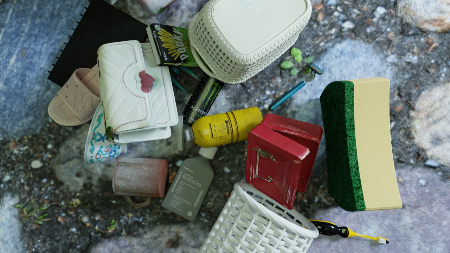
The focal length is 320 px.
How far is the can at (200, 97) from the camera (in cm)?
73.7
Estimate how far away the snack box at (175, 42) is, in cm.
70.1
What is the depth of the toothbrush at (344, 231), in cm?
71.8
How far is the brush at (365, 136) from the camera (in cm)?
63.8
